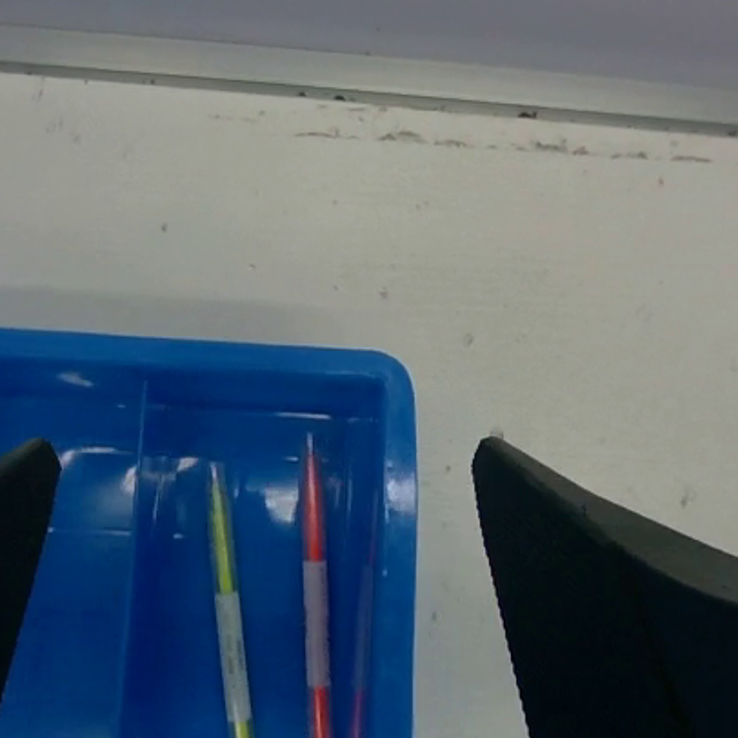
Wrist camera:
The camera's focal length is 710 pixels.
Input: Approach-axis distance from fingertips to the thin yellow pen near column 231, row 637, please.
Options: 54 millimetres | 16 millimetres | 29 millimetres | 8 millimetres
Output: 29 millimetres
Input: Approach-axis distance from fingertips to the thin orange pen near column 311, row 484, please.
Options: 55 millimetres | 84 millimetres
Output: 84 millimetres
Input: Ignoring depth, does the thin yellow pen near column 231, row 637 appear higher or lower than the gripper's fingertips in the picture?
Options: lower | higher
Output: lower
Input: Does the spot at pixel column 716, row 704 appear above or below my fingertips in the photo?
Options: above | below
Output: below
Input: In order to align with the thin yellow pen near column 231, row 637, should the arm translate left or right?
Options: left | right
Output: left
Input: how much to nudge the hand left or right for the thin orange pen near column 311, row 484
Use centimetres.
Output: Right by 1.5 centimetres
